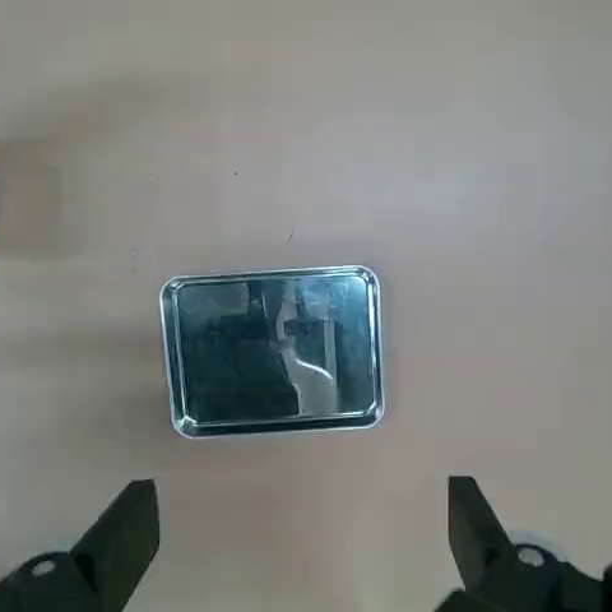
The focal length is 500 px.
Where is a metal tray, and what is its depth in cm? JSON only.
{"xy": [274, 351], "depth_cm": 61.7}
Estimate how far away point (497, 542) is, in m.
0.11
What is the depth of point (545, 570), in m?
0.09
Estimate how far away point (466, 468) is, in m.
0.65
